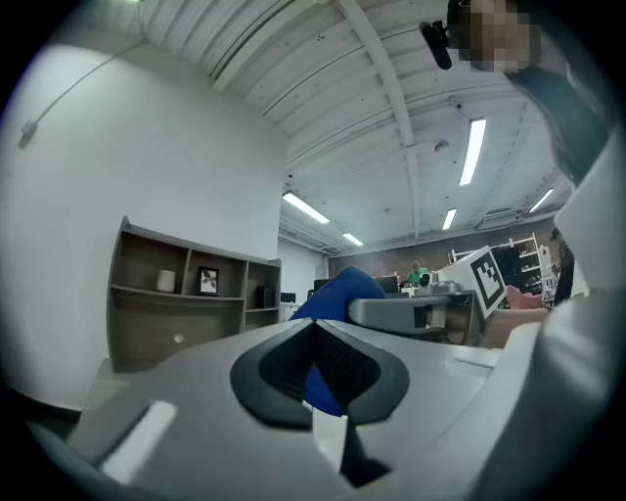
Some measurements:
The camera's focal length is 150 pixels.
Operator: Tell me which of pixel (334, 208) and pixel (287, 124) is more distant from the lens.
[1] pixel (334, 208)
[2] pixel (287, 124)
Robot: [1] pixel (334, 208)
Operator: How far off is pixel (253, 223) from whoever took this picture?
[1] 226 centimetres
[2] 106 centimetres
Robot: [2] 106 centimetres
Operator: Tell me the distance from the viewpoint to pixel (334, 191).
[1] 279 centimetres
[2] 159 centimetres
[3] 489 centimetres
Robot: [1] 279 centimetres
Operator: is pixel (202, 219) further away than 200 centimetres from cam
[1] No
[2] Yes
Robot: [1] No
Operator: Camera distance of pixel (350, 308)?
[1] 41 centimetres
[2] 24 centimetres
[3] 71 centimetres
[4] 14 centimetres
Robot: [4] 14 centimetres
Operator: Give me the depth of pixel (389, 217).
[1] 555 centimetres
[2] 235 centimetres
[3] 153 centimetres
[4] 361 centimetres
Robot: [4] 361 centimetres
